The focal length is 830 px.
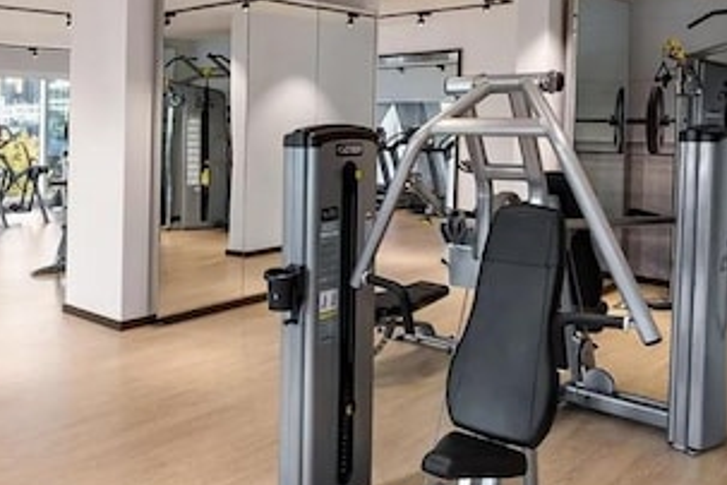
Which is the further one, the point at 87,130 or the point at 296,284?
the point at 87,130

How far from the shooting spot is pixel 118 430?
3678mm

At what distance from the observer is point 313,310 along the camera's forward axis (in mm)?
2662

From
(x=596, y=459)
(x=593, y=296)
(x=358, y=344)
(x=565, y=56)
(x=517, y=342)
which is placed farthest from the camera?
(x=565, y=56)

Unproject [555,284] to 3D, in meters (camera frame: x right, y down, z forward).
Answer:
(0.52, 0.11, 2.46)

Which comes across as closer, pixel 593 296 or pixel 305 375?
pixel 305 375

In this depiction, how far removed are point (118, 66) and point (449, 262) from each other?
8.46 ft

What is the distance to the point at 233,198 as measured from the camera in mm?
6403

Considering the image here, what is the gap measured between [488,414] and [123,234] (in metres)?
3.42

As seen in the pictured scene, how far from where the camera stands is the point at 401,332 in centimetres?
569

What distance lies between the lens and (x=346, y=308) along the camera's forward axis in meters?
2.85

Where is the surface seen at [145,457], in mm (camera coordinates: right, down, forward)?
(-912, 889, 3421)

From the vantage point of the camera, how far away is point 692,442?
3.88 m

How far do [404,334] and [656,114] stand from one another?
8.66 feet

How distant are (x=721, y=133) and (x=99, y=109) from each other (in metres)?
3.61

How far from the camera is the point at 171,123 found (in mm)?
5596

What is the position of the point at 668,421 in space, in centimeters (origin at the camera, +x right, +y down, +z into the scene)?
(131, 77, 400)

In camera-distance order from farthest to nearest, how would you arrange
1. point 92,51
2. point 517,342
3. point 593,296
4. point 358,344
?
point 92,51 → point 593,296 → point 358,344 → point 517,342

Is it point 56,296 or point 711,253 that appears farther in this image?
point 56,296

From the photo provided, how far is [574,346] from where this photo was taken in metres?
4.43

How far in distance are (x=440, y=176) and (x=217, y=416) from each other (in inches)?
302

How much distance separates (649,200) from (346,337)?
5.56 m

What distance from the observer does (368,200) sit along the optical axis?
9.39 feet
